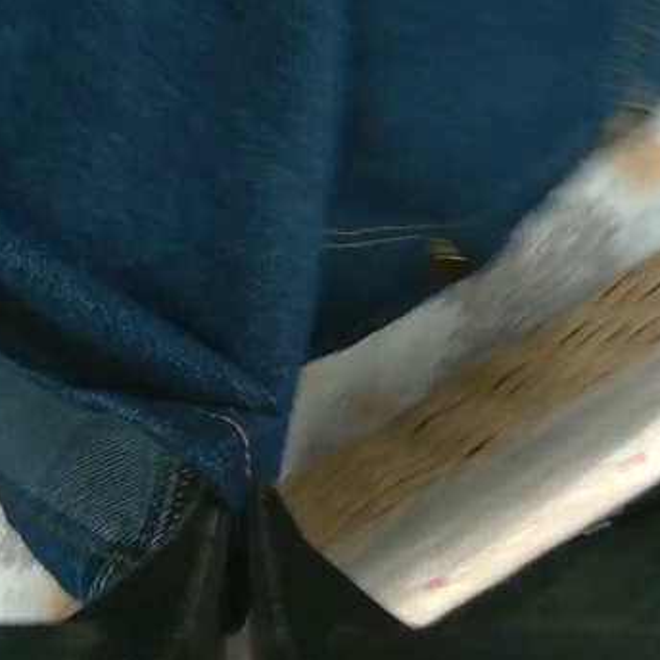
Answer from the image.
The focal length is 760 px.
Which side of the fingers is the dark denim garment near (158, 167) on, and how far over?
Answer: left: 0.6in
how far is the dark denim garment in front of gripper along the direction its pointing
[1] 3.4in
[2] 1.8in
[3] 1.0in
[4] 6.2in
Answer: 2
